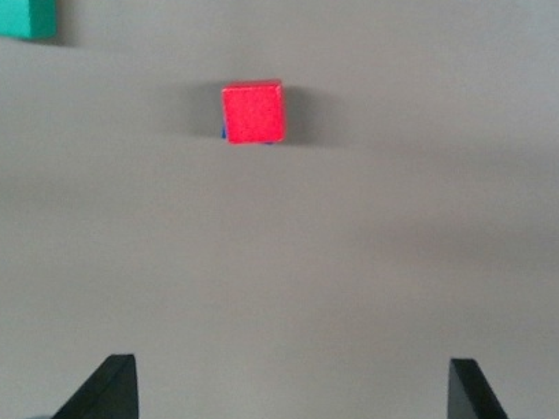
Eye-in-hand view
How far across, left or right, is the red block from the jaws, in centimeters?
6.0 centimetres left
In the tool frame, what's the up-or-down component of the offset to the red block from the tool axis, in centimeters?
9.2 centimetres up
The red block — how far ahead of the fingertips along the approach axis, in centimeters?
33.8 centimetres
